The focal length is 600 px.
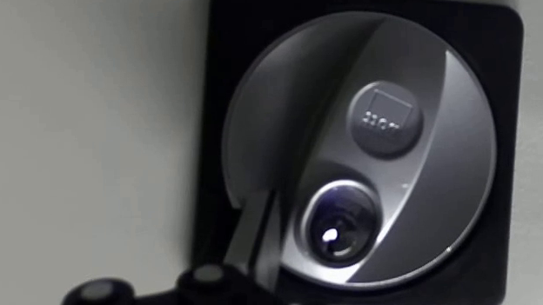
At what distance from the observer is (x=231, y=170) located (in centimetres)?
16.0

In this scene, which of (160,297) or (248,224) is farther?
(248,224)

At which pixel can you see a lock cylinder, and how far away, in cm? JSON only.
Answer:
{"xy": [342, 224], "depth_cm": 14.9}

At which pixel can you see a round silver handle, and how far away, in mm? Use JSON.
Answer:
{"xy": [459, 169], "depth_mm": 160}

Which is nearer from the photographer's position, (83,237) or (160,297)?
(160,297)

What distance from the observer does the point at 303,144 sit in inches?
6.21

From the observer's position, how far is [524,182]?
16.7cm

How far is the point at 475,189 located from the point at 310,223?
4.9cm

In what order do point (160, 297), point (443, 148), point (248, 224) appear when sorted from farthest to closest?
point (443, 148)
point (248, 224)
point (160, 297)

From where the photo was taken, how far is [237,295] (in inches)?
4.22

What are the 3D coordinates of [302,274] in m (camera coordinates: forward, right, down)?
(0.158, 0.009, 0.032)

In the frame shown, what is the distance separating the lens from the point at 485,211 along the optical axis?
162mm

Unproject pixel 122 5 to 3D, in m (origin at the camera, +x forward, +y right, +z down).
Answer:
(0.161, -0.039, -0.039)

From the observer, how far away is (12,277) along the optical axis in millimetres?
163

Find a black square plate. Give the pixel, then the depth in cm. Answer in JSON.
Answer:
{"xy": [489, 282], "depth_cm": 16.3}

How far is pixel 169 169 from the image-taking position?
16.3 cm

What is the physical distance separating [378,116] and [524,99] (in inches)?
1.91

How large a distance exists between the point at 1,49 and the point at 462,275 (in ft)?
0.45

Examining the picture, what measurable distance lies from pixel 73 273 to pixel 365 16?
0.339 ft

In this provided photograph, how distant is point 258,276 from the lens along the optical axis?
0.12m
